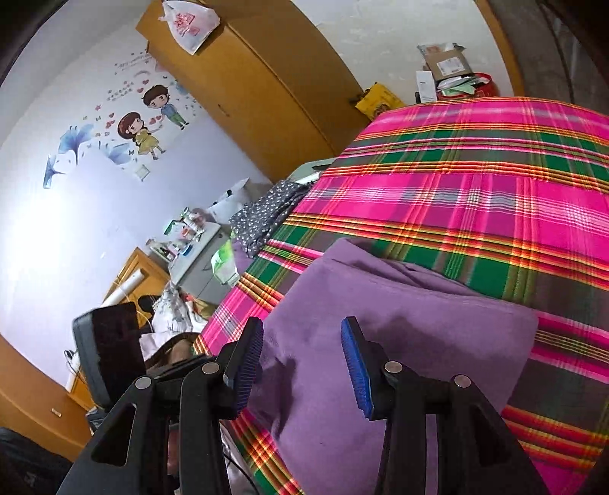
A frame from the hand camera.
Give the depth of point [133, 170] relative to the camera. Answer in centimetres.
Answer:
approx. 119.3 centimetres
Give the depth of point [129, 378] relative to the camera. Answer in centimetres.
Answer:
approx. 14.3 centimetres
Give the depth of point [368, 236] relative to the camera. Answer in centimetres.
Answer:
approx. 28.5 centimetres
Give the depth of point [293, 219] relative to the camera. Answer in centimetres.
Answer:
approx. 42.9 centimetres
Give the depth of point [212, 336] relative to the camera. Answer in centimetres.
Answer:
approx. 36.3 centimetres
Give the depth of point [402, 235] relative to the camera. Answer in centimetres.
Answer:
approx. 25.1 centimetres
